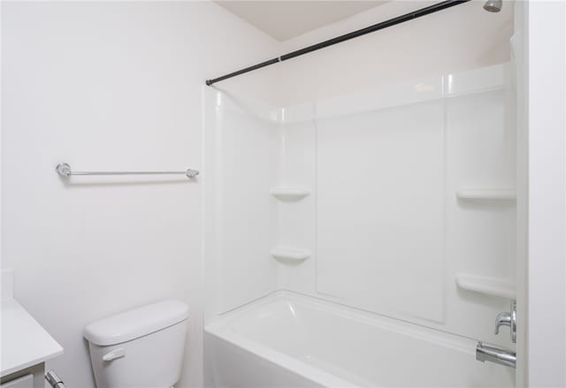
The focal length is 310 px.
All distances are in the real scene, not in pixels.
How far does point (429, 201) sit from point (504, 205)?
346mm

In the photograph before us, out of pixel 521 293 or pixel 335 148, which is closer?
pixel 521 293

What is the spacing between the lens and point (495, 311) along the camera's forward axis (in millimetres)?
1575

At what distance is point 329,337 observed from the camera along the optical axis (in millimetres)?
2055

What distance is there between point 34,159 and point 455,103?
1.96 metres

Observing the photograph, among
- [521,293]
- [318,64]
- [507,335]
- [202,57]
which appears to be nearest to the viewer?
[521,293]

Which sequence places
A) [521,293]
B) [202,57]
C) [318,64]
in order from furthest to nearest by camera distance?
1. [318,64]
2. [202,57]
3. [521,293]

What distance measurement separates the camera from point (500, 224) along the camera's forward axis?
1546mm

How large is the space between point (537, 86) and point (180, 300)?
5.71 feet

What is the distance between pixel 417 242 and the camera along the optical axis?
1.80 metres

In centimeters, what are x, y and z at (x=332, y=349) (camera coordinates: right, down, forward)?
(32, 101, 203)

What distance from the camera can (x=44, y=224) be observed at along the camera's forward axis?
123 centimetres

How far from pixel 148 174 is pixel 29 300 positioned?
68cm

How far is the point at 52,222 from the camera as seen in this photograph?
4.11ft

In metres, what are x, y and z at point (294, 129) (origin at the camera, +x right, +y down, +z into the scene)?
(0.09, -0.48, 2.31)

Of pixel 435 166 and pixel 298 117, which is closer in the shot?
pixel 435 166

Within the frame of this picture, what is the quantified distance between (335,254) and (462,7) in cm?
160

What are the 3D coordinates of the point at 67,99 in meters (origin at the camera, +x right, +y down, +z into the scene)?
(-0.89, -0.39, 1.29)

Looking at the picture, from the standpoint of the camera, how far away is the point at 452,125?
166cm

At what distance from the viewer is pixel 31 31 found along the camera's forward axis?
1.19 meters

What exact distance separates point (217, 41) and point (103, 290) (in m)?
1.52

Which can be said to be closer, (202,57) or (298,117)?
(202,57)

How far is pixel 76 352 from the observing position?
1.33m
